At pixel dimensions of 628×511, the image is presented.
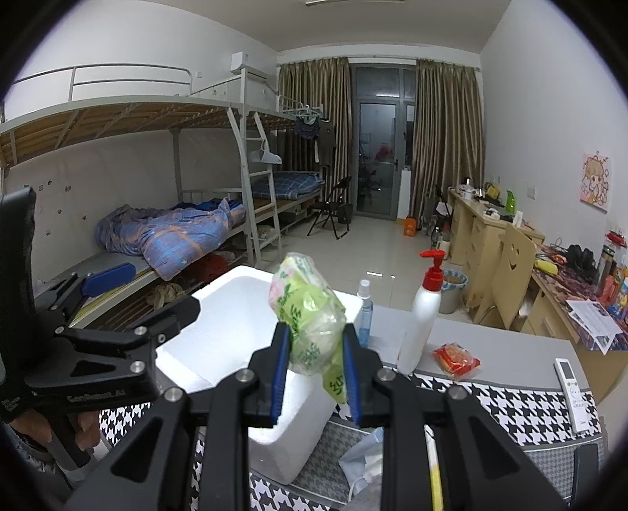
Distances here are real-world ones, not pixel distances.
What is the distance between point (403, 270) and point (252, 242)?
4.841 feet

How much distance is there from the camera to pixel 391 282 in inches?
80.00

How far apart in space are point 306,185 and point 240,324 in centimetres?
325.3

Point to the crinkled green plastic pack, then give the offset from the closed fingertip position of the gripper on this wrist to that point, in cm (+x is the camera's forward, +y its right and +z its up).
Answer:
[310, 315], offset (-2.1, -0.3, 1.5)

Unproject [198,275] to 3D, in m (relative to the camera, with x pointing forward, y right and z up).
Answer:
(1.790, -0.941, -0.064)

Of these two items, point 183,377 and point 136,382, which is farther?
point 183,377

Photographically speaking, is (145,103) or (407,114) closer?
(145,103)

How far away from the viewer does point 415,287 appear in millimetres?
1959

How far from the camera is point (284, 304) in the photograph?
12.8cm

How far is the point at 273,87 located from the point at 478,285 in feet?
13.527

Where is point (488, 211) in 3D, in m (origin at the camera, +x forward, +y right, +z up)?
(1.413, 1.288, 0.416)

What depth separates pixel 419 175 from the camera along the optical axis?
3.147m

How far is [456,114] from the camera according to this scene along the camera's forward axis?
2.530 m

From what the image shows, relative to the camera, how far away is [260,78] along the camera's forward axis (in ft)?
9.497

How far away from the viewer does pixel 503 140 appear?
1.865 m

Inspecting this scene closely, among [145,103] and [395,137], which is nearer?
[145,103]

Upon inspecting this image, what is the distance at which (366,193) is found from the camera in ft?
12.413

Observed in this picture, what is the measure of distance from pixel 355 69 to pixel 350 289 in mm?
3516
